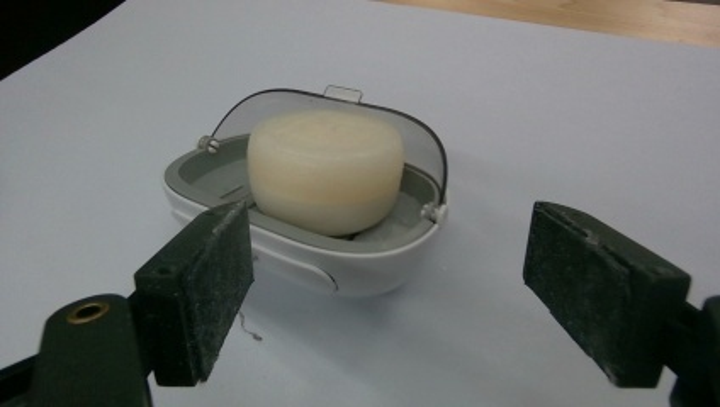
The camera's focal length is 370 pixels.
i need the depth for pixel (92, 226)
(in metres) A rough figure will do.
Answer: 0.24m
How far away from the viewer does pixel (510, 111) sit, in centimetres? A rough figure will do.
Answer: 23cm
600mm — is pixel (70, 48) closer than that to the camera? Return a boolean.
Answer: true
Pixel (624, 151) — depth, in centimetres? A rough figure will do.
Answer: 20cm
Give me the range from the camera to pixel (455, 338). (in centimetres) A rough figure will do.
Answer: 16cm
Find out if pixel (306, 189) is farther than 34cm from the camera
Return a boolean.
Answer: false
